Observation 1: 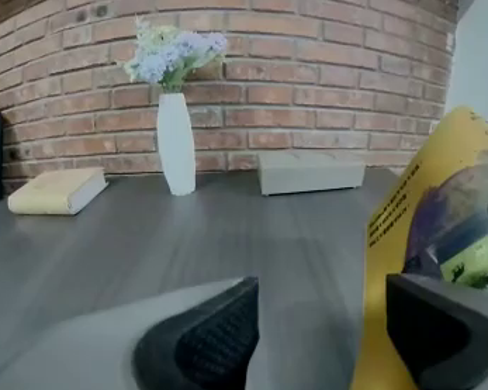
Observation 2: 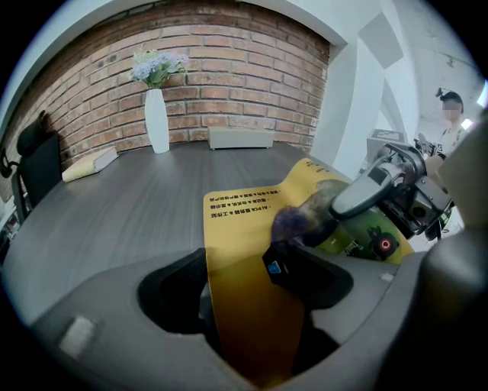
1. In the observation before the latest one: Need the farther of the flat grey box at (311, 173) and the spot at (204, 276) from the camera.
the flat grey box at (311, 173)
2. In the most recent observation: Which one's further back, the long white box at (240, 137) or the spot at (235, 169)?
the long white box at (240, 137)
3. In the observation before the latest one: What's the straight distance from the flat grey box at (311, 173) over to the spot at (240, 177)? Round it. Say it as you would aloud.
nineteen centimetres
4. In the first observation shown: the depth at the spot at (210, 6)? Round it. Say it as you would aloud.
forty-two centimetres
